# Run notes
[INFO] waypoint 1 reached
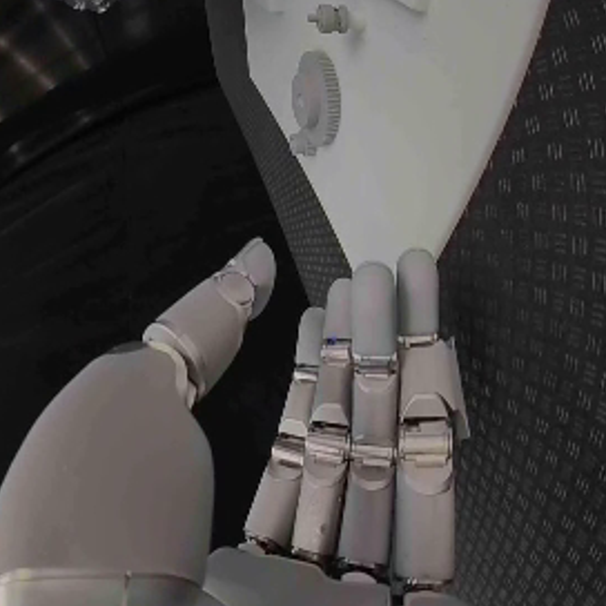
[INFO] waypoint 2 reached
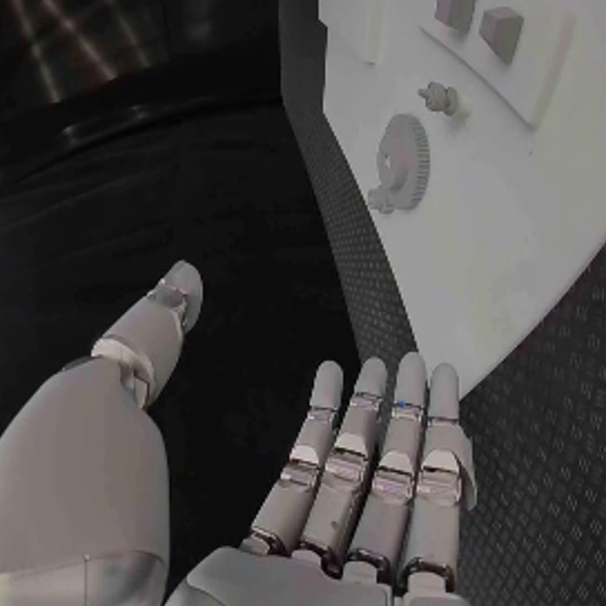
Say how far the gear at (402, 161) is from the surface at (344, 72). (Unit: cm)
I get 17.9 centimeters.
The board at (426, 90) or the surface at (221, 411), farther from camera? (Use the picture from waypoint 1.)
The surface at (221, 411).
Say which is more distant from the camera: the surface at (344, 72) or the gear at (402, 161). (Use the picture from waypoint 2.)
The surface at (344, 72), I'd say.
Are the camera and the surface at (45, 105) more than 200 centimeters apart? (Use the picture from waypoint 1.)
No
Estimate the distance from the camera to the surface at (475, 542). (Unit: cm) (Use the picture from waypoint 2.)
Roughly 18.4 centimeters.
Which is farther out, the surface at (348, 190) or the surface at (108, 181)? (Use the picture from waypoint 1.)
Farther: the surface at (108, 181)
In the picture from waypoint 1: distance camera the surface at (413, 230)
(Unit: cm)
It's 18.2 centimeters away.
